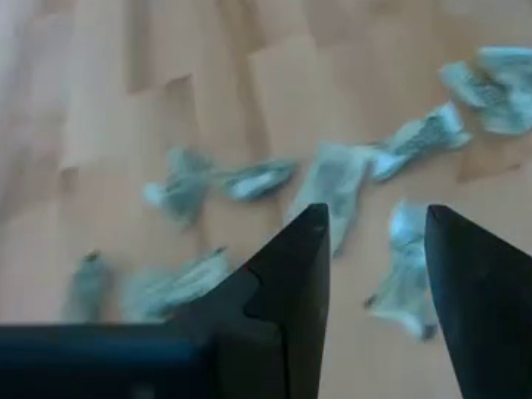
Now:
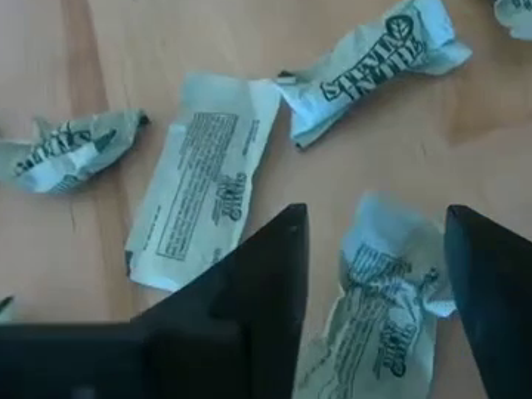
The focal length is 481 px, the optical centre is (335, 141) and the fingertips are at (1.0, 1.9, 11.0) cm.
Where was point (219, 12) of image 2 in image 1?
[333, 110]
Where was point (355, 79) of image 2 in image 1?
[409, 147]
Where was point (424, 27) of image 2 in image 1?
[447, 123]
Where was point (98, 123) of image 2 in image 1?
[272, 163]
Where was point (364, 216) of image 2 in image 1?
[399, 212]
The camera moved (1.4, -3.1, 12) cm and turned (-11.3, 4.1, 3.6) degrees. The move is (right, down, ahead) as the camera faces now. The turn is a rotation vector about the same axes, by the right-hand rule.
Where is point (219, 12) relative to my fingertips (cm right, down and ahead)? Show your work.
Same point in image 1: (333, 110)
Lens distortion: small
Without the rotation = (333, 110) rotated by (11.3, -4.1, -3.6) degrees = (293, 13)
Shift in x = 293 - 219 = 74 px
Pixels from centre = 293 - 335 = -42 px
Depth = (focal length * move right - pixels from centre * move ahead) / shift = (481 * 1.4 - (-42) * 12) / 74 = (673.4 - (-504)) / 74 = 1177.4 / 74 = 15.9 cm
Right of the camera = (x - centre x) * depth / focal length = (219 - 335) * 15.9 / 481 = -3.8 cm
Down from the camera = (y - centre y) * depth / focal length = (12 - 141) * 15.9 / 481 = -4.3 cm
Offset = (right, down, depth) - fingertips = (-3.8, -4.3, 15.9) - (1.0, 1.9, 11.0) = (-4.8, -6.2, 4.9) cm
Would the fingertips close on that exact spot? no
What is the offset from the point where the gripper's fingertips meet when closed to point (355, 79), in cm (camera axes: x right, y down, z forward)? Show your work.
Same point in image 1: (409, 147)
Lens distortion: small
Without the rotation = (409, 147) rotated by (11.3, -4.1, -3.6) degrees = (372, 48)
Shift in y = 48 - 79 = -31 px
Pixels from centre = 48 - 141 = -93 px
Depth = (focal length * move down - pixels from centre * move ahead) / shift = (481 * (-3.1) - (-93) * 12) / (-31) = (-1491.1 - (-1116)) / (-31) = -375.1 / (-31) = 12.1 cm
Right of the camera = (x - centre x) * depth / focal length = (355 - 335) * 12.1 / 481 = 0.5 cm
Down from the camera = (y - centre y) * depth / focal length = (79 - 141) * 12.1 / 481 = -1.6 cm
Offset = (right, down, depth) - fingertips = (0.5, -1.6, 12.1) - (1.0, 1.9, 11.0) = (-0.5, -3.5, 1.1) cm
Would the fingertips close on that exact spot? no
